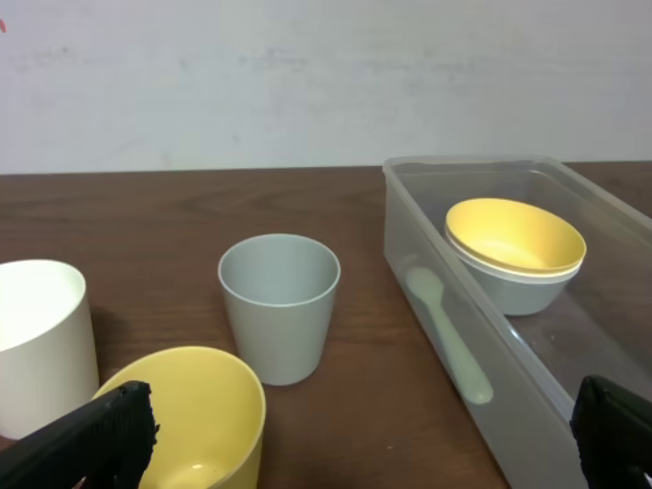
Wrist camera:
- What depth would a depth sensor at the camera report for pixel <629, 288>?
- 338 millimeters
- Between pixel <319, 355> and pixel <556, 64>, which is at greater depth?
- pixel <556, 64>
- From where the camera sits, does pixel <635, 463> lie nearer than pixel <518, 166>?
- yep
- Can you estimate how far pixel <171, 44> is from pixel <518, 166>?
- 402 millimeters
- Could you estimate how far pixel <520, 304> is from the camera?
- 357 millimeters
- What distance is pixel <171, 44> from the camera at?
- 507 millimeters
- What is the true 3D distance from pixel <629, 288> to pixel <319, 355>?
- 253 millimeters
